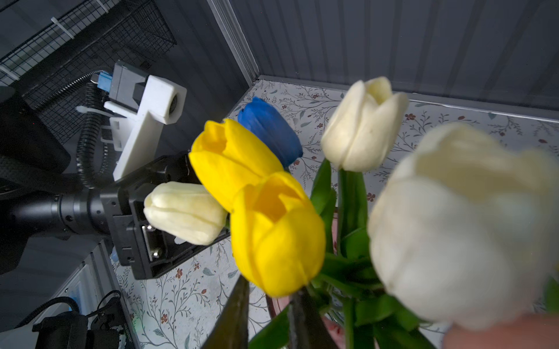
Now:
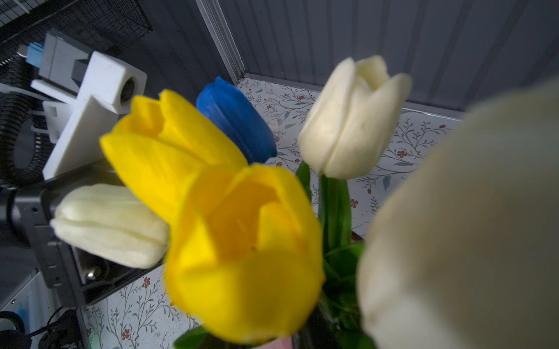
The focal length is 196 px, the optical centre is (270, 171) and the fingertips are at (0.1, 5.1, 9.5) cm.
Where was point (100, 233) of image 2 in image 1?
[178, 217]
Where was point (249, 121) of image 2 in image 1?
[282, 130]
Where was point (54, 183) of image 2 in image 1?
[123, 182]
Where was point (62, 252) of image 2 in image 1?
[137, 236]
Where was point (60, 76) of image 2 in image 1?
[124, 97]
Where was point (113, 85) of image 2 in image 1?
[164, 101]
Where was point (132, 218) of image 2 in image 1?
[198, 206]
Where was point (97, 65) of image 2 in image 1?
[152, 86]
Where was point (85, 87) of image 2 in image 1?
[143, 105]
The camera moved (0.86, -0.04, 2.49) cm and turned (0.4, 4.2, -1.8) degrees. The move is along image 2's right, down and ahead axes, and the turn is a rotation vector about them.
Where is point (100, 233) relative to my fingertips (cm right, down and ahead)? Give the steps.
Match in image 1: (178, 217)
Lens distortion: small
Corrected for the turn = (178, 217) rotated by (-0.4, -4.2, 1.8) degrees = (158, 217)
Disparity in x = 158 - 100 = 58 px
Pixels from centre = 158 - 270 = -112 px
Depth = (focal length * move right - pixels from centre * move ahead) / disparity = (196 * 0.86 - (-112) * 2.49) / 58 = (168.56 - (-278.88)) / 58 = 447.44 / 58 = 7.7 cm
Right of the camera = (x - centre x) * depth / focal length = (100 - 270) * 7.7 / 196 = -6.7 cm
Down from the camera = (y - centre y) * depth / focal length = (233 - 171) * 7.7 / 196 = 2.4 cm
From the fingertips = (right, down, depth) - fingertips = (-6.7, 2.4, 7.7) - (0.1, 5.1, 9.5) = (-6.8, -2.7, -1.8) cm
Between the fingers? no
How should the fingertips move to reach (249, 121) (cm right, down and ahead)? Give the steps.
Match in image 1: (282, 130)
Lens distortion: small
Corrected for the turn = (282, 130) rotated by (-0.4, -4.2, 1.8) degrees = (269, 132)
Disparity in x = 269 - 249 = 20 px
Pixels from centre = 269 - 270 = -1 px
Depth = (focal length * move right - pixels from centre * move ahead) / disparity = (196 * 0.86 - (-1) * 2.49) / 20 = (168.56 - (-2.49)) / 20 = 171.05 / 20 = 8.6 cm
Right of the camera ≈ -0.9 cm
Down from the camera ≈ -2.0 cm
From the fingertips = (right, down, depth) - fingertips = (-0.9, -2.0, 8.6) - (0.1, 5.1, 9.5) = (-1.0, -7.1, -0.9) cm
Between the fingers? no
